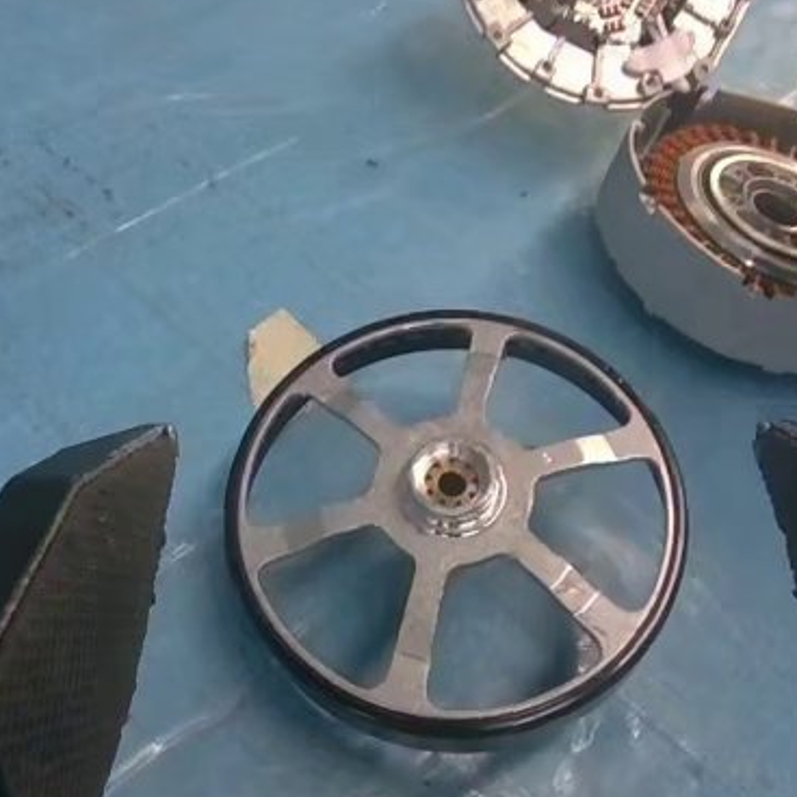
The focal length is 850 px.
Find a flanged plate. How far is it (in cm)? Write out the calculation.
Location: (449, 494)
Edge pixels: (258, 623), (657, 424)
Apparent size = sqrt((657 - 258)^2 + (623 - 424)^2) = 446 px
True size: about 8.1 cm
Depth = focal length * true size / apparent size = 850 * 8.1 / 446 = 15.4 cm
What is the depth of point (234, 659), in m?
0.155
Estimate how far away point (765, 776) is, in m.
0.161
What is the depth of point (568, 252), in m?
0.244
